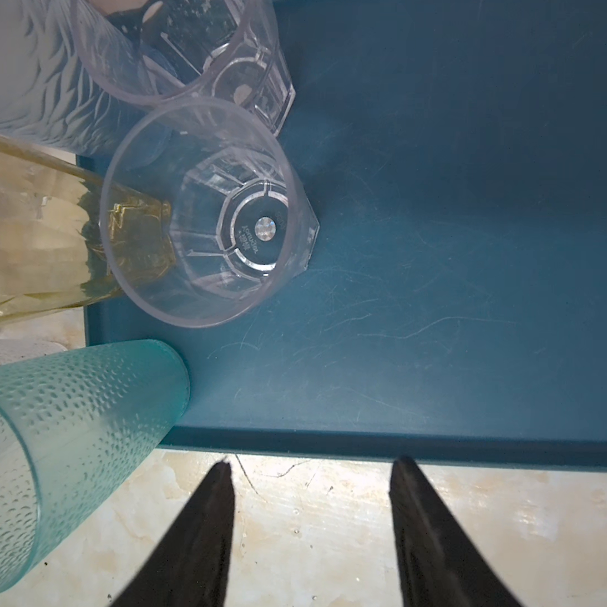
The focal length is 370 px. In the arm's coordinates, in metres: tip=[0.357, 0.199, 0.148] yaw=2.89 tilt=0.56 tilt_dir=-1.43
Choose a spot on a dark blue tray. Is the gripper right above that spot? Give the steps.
Dark blue tray: pixel (531, 308)
Where the gripper would land: (367, 372)
Gap right in the picture ≈ 0.089 m
Gap up in the picture ≈ 0.037 m
Picture right, in the arm's axes = (cos(yaw), sin(yaw)) = (cos(2.89), sin(2.89)) = (-0.969, 0.249)
Picture up, in the arm's axes = (-sin(yaw), cos(yaw)) = (-0.249, -0.969)
Move = gap right * picture right + gap up * picture up = 0.089 * (-0.969, 0.249) + 0.037 * (-0.249, -0.969) = (-0.095, -0.014) m
Goal = tip + move = (0.357, 0.199) + (-0.095, -0.014) = (0.262, 0.185) m
Distance to move = sqrt((-0.095)^2 + (-0.014)^2) = 0.096 m
Lined up (within 0.02 m)? 0.096 >= 0.02, so no
